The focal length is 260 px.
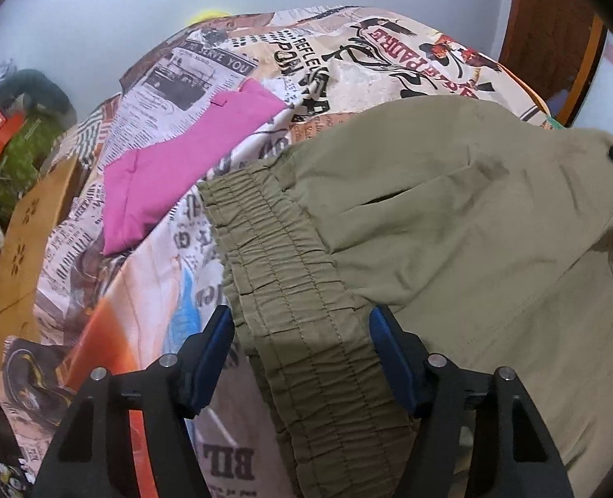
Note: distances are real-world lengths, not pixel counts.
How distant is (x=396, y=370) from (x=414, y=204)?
0.10 meters

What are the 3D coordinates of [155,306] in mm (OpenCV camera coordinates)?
(-120, 46, 176)

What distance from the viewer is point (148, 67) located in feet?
1.18

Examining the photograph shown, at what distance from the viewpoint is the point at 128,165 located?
275 millimetres

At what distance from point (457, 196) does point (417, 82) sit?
0.19 m

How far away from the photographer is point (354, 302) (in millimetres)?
113

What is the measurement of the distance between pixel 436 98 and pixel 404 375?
0.27 metres

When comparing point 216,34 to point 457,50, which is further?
point 216,34

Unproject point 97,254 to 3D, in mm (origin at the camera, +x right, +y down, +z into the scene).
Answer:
(-222, 7, 207)

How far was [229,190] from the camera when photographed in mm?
159

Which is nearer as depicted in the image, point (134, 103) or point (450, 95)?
point (450, 95)

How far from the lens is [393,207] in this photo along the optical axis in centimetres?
14.0

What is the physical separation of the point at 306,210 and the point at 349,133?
0.09m

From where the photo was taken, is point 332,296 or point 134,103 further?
point 134,103

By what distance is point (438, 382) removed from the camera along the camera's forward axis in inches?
2.48

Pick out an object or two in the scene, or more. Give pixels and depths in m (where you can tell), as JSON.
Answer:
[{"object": "newspaper-print cover", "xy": [258, 59], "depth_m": 0.340}, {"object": "folded pink garment", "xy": [183, 160], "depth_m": 0.251}, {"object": "cardboard box", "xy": [29, 243]}]

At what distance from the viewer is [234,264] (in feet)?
0.42

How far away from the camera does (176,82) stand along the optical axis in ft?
1.16
